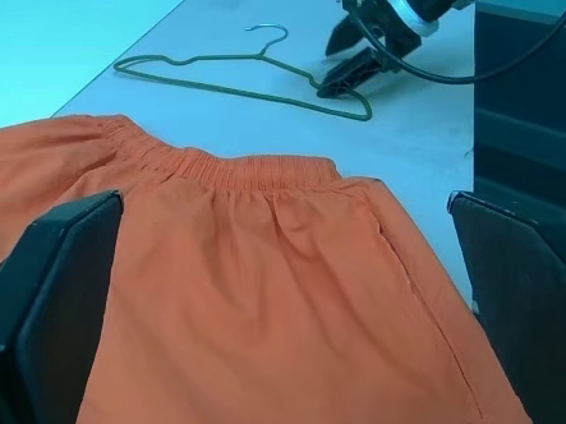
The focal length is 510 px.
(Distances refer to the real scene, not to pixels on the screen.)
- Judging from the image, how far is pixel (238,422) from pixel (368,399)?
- 6.4 centimeters
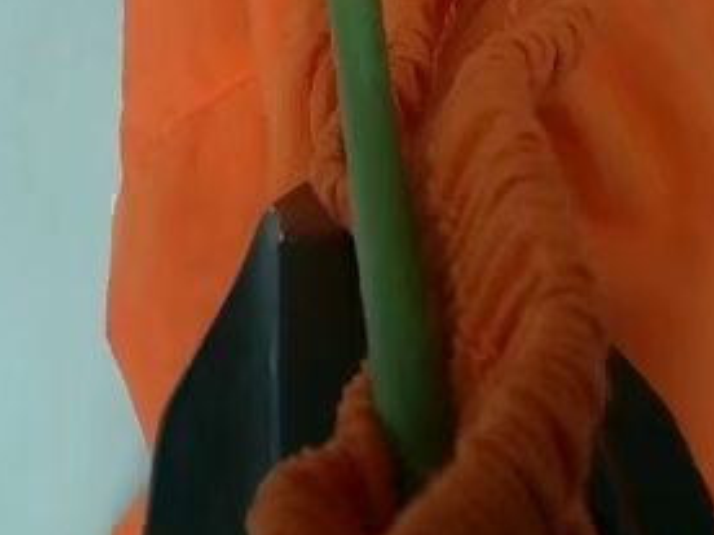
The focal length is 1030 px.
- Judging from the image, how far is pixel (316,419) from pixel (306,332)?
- 0.6 centimeters
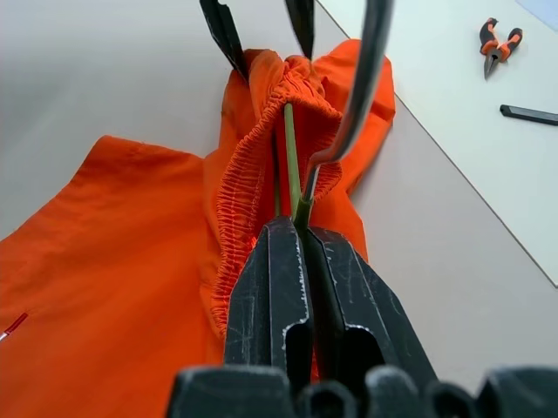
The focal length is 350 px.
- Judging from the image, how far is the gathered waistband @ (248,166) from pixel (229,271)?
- 4.4 centimeters
